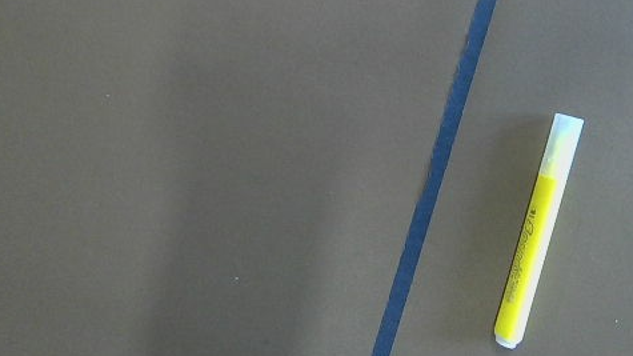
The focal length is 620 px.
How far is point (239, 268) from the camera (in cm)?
35.9
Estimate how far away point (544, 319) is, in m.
0.35
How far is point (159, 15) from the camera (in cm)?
36.0
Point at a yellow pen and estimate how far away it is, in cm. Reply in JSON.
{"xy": [539, 228], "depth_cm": 33.9}
